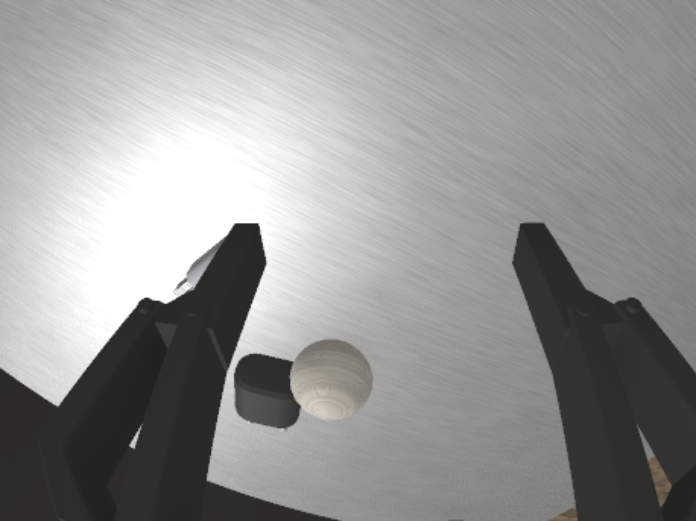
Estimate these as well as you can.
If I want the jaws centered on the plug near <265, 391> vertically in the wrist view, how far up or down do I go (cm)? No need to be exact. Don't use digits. eight centimetres down
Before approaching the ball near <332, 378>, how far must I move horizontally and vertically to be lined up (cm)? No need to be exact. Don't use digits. two centimetres left / six centimetres down
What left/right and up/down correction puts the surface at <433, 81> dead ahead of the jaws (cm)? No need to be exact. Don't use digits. one centimetre right / five centimetres up
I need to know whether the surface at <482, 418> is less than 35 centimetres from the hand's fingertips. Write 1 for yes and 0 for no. 1
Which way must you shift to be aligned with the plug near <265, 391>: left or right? left
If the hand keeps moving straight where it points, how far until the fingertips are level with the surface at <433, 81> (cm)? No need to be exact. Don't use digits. two centimetres
